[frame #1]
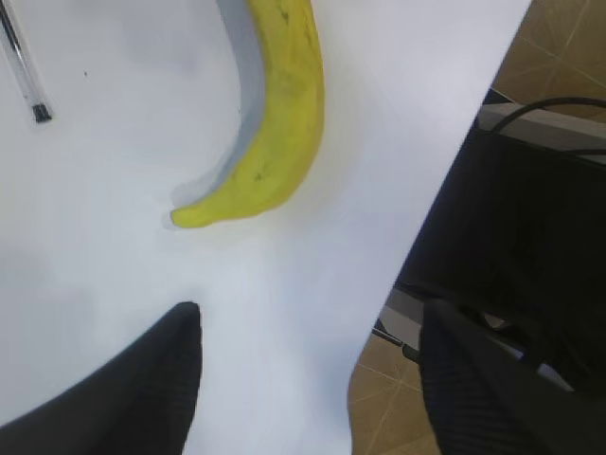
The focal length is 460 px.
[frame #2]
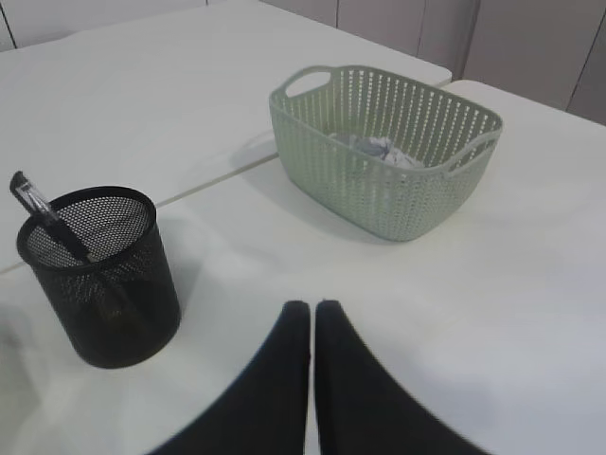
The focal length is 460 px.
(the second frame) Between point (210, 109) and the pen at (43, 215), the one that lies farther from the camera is point (210, 109).
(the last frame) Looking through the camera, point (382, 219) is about 415 mm away.
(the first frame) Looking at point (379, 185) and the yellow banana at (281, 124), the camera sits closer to the yellow banana at (281, 124).
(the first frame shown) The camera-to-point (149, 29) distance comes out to 265 mm.
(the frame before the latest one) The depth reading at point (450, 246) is 654 mm.
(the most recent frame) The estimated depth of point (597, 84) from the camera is 1688 mm.
